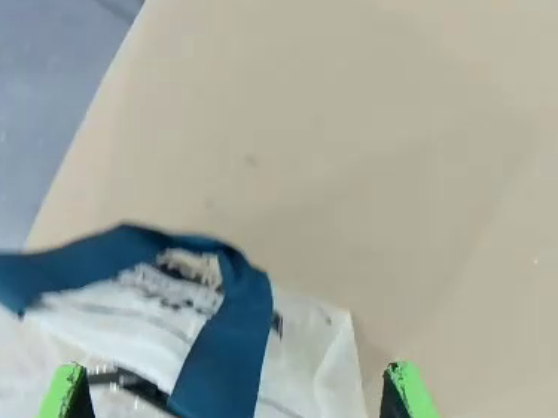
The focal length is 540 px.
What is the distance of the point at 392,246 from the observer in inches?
19.94

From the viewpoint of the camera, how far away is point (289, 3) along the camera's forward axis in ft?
1.715

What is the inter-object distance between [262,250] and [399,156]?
160mm

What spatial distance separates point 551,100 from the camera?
1.628 feet

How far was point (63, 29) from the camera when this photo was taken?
140.2 cm

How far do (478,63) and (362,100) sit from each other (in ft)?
0.414

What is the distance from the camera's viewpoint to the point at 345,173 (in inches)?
20.29

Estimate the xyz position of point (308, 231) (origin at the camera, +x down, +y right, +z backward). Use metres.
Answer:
(0.021, 0.029, -0.516)

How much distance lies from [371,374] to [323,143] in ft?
0.744

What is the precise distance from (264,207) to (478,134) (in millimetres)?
223

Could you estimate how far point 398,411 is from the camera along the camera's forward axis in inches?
4.77

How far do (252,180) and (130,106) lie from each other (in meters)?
0.151

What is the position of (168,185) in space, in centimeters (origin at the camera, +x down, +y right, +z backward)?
(-2.4, -11.0, -53.2)

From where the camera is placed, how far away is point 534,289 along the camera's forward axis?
0.488 meters

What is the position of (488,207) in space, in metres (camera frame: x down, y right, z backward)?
(-0.002, 0.204, -0.498)

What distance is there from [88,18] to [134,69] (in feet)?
3.336

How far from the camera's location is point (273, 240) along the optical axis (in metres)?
0.520

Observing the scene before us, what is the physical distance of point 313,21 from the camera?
521 mm
